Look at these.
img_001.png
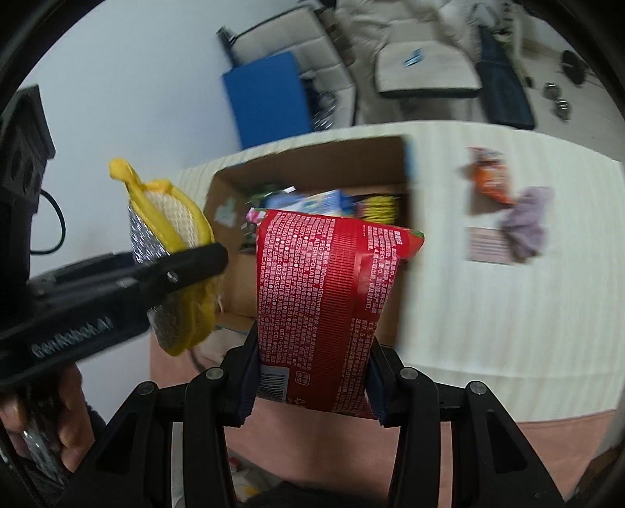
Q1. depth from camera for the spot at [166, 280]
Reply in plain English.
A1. In camera coordinates, the spot at [166, 280] has a depth of 10.1 cm.

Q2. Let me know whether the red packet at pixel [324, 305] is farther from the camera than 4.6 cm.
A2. Yes

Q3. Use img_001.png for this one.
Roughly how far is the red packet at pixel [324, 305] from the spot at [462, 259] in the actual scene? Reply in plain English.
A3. The real-world distance between the red packet at pixel [324, 305] and the spot at [462, 259] is approximately 28.0 cm.

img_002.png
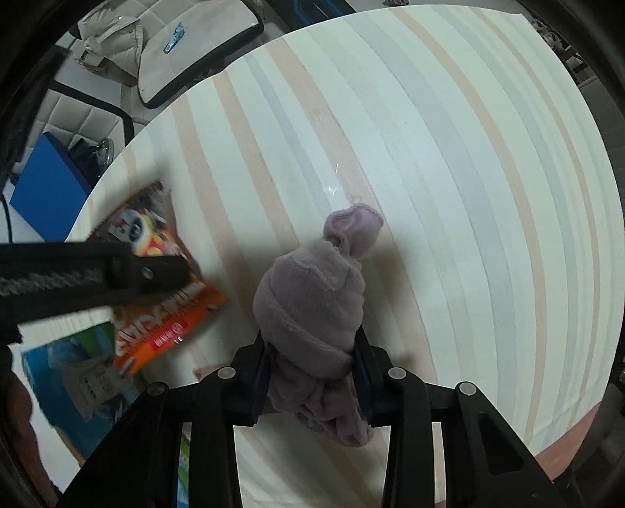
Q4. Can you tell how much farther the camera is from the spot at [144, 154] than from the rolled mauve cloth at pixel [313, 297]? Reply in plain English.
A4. The depth gap between the rolled mauve cloth at pixel [313, 297] and the farther spot at [144, 154] is 4.2 cm.

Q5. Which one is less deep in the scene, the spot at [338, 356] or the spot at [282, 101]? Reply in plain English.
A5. Between the spot at [338, 356] and the spot at [282, 101], the one that comes first in depth is the spot at [338, 356].

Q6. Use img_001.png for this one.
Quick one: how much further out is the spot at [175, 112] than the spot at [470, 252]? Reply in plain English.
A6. Measured from the camera, the spot at [175, 112] sits behind the spot at [470, 252] by 29.4 cm.

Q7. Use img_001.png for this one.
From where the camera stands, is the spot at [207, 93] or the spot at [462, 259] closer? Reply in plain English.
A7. For the spot at [207, 93] versus the spot at [462, 259], closer to the camera is the spot at [462, 259].

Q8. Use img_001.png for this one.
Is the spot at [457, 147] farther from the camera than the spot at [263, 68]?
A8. No

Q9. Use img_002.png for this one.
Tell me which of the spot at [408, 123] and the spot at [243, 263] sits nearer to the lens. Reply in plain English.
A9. Of the spot at [408, 123] and the spot at [243, 263], the camera is closer to the spot at [408, 123].

